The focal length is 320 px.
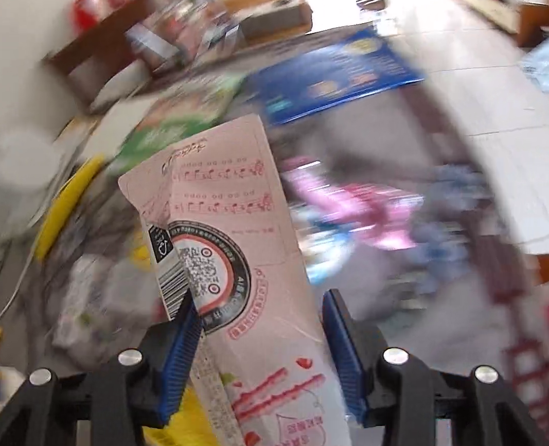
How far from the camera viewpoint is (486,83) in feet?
4.660

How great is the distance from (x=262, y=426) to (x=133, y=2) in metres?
1.134

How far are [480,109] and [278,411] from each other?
1766 millimetres

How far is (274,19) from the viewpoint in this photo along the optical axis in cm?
172.8

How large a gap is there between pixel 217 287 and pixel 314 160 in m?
0.315

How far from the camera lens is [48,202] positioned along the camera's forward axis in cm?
50.1

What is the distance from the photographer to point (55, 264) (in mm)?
429

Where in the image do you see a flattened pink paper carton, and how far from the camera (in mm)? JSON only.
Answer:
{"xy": [245, 254], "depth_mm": 103}

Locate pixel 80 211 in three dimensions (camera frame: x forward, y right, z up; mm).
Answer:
(483, -341, 20)

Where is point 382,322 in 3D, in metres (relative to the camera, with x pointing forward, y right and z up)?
(0.261, 0.096, -0.089)

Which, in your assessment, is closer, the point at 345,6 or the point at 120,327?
the point at 120,327

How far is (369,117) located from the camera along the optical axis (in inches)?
16.00

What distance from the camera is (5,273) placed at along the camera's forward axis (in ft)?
1.529

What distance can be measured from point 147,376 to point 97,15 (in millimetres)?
1208

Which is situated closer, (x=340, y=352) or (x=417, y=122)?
(x=340, y=352)

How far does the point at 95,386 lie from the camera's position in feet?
0.199

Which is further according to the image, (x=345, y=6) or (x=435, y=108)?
(x=345, y=6)

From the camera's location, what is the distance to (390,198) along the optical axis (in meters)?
0.272
